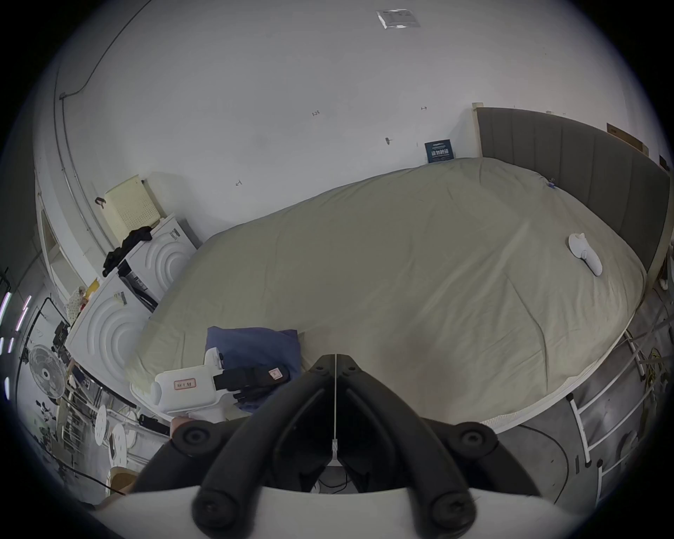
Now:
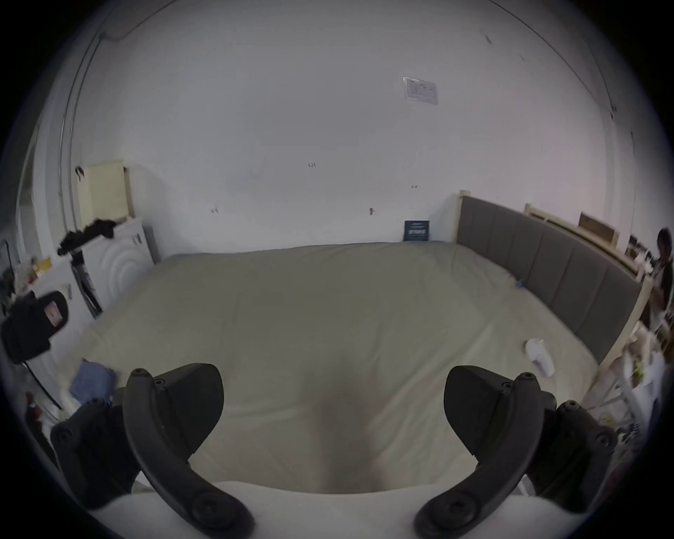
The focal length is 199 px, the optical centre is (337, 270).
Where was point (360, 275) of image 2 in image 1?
[388, 198]
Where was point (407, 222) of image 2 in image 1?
[427, 144]
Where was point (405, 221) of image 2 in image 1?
[425, 143]
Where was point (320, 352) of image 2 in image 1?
[355, 267]
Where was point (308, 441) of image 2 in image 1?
[348, 351]
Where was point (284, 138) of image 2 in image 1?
[281, 98]
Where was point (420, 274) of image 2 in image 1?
[447, 187]
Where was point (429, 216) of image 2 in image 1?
[448, 134]
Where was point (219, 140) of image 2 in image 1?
[221, 122]
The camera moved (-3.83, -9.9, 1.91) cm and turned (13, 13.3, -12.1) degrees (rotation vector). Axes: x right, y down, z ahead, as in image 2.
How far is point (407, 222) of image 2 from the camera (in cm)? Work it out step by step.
Match in image 1: (427, 144)
Lens distortion: too large to triangulate
Estimated depth ≈ 120.0 cm
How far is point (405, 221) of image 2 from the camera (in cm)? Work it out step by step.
Match in image 1: (425, 143)
Lens distortion: too large to triangulate
Estimated depth ≈ 119.7 cm
